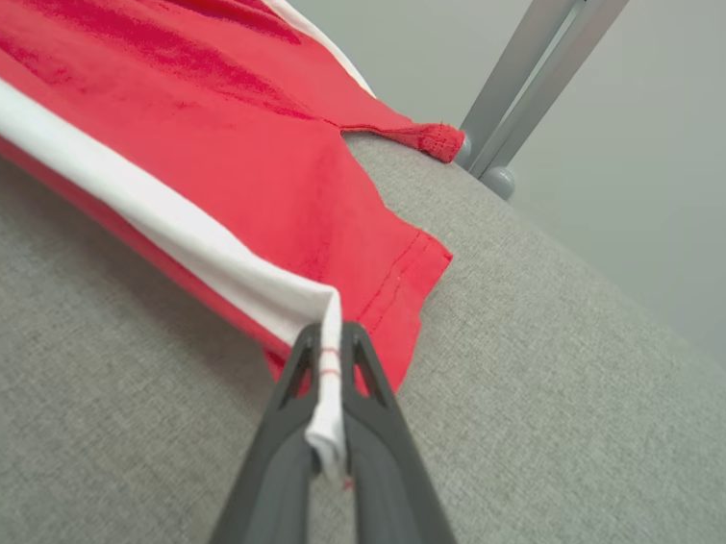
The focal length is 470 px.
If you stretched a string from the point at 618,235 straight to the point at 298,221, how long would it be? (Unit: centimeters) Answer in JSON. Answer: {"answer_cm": 47.0}
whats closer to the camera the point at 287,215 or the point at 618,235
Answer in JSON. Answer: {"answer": "point at 287,215"}
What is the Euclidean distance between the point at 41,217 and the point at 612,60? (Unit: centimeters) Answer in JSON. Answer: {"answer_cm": 51.0}
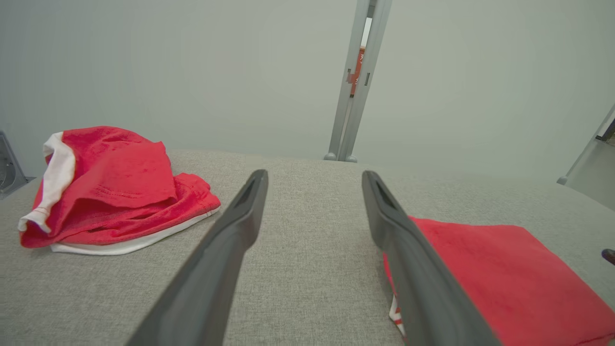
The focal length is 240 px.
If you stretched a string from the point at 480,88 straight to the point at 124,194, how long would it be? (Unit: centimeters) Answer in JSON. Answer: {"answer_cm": 88.8}
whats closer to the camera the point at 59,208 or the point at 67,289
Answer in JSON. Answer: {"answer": "point at 67,289"}
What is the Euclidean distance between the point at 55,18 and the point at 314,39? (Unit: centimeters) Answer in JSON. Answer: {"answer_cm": 62.9}
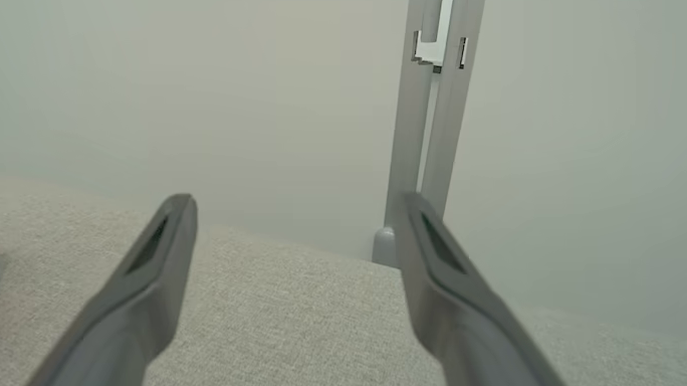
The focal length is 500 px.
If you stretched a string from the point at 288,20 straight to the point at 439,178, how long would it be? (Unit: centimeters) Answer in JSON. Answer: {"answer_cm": 27.7}
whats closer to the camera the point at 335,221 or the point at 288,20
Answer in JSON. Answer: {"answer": "point at 288,20"}
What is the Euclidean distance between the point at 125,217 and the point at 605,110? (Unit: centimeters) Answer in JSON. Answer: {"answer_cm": 50.0}
